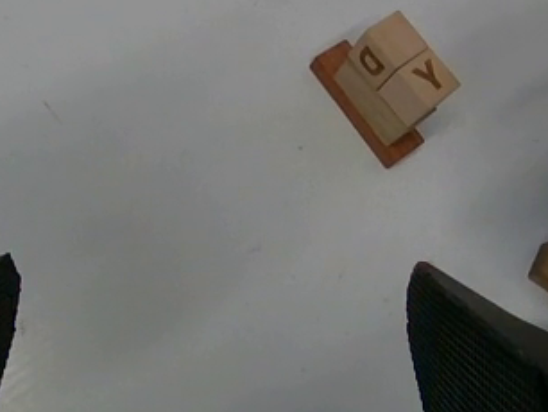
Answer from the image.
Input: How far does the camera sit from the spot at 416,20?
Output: 526 mm, roughly.
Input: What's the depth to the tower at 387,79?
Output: The camera is 427 mm from the tower at 387,79.
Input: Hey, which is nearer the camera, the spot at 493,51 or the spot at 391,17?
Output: That's the spot at 391,17.
